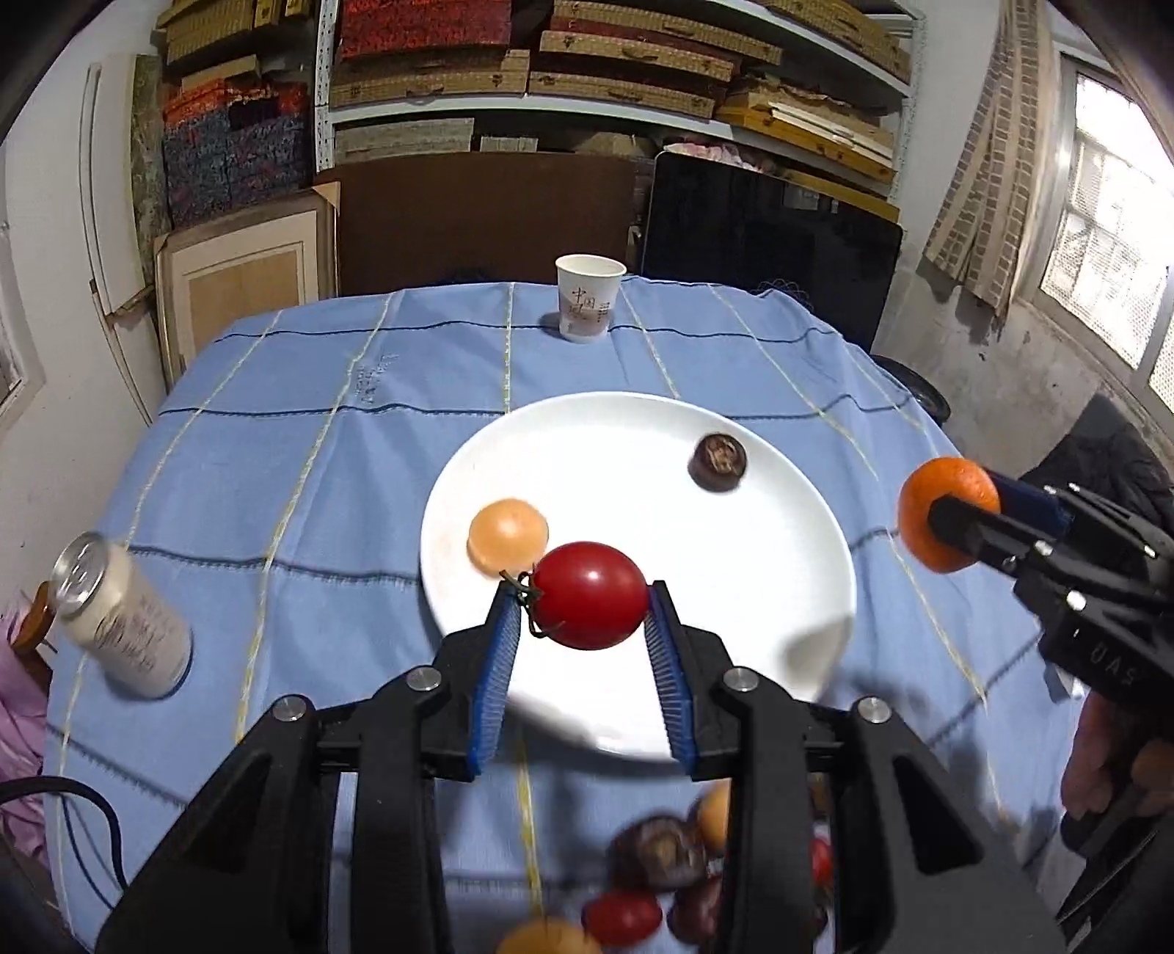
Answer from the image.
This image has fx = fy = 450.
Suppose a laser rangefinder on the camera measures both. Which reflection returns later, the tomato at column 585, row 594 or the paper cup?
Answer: the paper cup
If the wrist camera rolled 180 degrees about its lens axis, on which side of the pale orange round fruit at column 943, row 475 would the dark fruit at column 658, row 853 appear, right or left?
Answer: right
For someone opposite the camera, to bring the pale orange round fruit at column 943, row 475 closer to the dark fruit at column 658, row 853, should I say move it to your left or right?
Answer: right
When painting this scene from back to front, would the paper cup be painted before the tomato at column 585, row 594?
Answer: yes
